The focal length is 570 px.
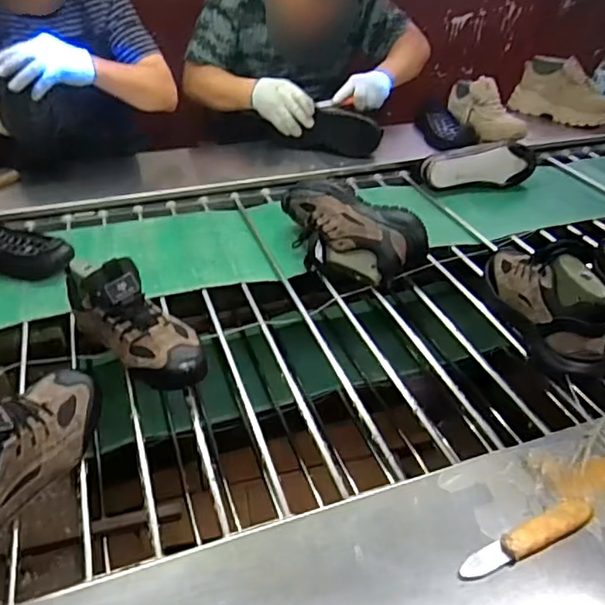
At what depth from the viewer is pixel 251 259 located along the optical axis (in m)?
1.06

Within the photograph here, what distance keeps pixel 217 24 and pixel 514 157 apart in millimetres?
803

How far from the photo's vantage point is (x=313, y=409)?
1174mm

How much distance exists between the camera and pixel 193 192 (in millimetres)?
1259

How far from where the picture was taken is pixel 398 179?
136.9cm

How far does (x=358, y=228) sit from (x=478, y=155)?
420mm

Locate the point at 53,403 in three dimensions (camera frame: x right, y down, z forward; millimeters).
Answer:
(-285, 116, 656)

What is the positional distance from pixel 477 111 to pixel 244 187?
2.119ft

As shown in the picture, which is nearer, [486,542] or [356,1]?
[486,542]

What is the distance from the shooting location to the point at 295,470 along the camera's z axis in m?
1.10

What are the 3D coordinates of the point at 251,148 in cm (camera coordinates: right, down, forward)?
(-13.7, -41.2, 152.5)

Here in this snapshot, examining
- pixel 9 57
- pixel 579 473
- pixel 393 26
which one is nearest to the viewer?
pixel 579 473

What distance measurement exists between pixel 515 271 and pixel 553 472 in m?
0.35

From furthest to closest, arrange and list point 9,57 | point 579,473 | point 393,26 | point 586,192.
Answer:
point 393,26 → point 586,192 → point 9,57 → point 579,473

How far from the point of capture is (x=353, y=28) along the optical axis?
5.092 ft

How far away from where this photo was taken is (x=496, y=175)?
4.169 feet

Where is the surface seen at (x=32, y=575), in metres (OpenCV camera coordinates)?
(-0.370, 0.374, 0.782)

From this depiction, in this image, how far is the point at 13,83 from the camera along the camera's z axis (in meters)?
1.06

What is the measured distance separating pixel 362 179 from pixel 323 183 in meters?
0.30

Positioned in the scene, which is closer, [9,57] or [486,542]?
[486,542]

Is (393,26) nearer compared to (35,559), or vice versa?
(35,559)

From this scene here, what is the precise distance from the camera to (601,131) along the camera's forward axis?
5.172ft

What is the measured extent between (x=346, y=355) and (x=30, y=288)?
0.69 meters
